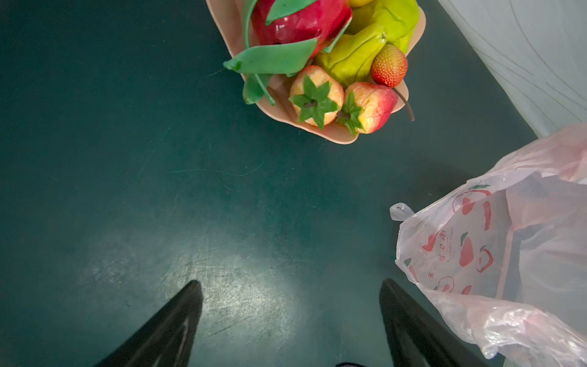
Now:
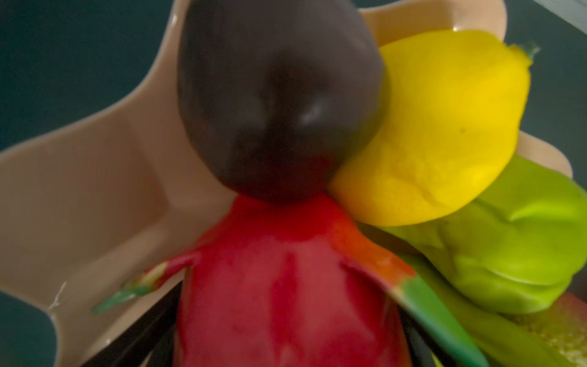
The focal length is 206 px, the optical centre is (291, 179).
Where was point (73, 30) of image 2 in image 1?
out of view
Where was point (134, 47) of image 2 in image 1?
out of view
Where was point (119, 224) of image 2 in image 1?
out of view
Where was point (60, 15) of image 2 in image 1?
out of view
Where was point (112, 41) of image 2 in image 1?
out of view
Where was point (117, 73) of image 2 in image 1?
out of view
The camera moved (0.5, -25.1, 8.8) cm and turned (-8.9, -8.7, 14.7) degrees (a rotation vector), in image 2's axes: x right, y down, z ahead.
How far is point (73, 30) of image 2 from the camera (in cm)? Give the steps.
Same point in image 1: out of view, so can't triangulate
Depth by eye ~ 10.3 cm
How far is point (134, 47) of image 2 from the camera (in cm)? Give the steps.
Same point in image 1: out of view, so can't triangulate
Depth by eye ~ 11.0 cm
